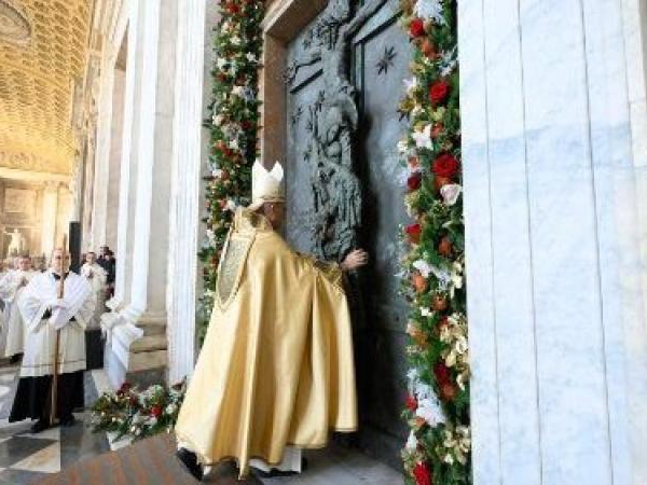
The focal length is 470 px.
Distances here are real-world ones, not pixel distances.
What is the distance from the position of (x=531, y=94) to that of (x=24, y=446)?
4.96 meters

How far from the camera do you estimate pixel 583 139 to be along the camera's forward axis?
132 centimetres

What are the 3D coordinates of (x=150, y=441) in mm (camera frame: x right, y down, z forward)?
(-1232, 1415, 3284)

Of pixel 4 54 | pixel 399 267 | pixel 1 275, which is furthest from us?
pixel 4 54

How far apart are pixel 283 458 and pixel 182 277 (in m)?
2.58

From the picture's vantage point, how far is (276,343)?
100 inches

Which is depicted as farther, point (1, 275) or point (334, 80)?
point (1, 275)

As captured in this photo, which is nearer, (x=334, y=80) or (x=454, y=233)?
(x=454, y=233)

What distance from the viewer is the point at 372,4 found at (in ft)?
10.3

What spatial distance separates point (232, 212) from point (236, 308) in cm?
193

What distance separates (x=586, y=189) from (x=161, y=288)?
478 cm

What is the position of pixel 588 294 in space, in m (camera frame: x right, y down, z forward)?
(0.71, 0.14, 1.28)

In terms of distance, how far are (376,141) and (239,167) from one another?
1621mm

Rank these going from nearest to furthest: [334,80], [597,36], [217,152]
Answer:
[597,36] → [334,80] → [217,152]

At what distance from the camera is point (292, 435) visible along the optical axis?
2.51m

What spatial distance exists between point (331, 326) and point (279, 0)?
10.0 feet

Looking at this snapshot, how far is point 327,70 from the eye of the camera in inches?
137

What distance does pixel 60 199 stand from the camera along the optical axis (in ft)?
114

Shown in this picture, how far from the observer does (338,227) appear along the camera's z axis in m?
3.21

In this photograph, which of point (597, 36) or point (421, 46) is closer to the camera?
point (597, 36)

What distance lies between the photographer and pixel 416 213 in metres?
1.85

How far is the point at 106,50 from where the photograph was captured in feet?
38.4

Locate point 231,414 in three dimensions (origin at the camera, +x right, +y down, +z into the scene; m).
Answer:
(-0.49, 0.91, 2.45)
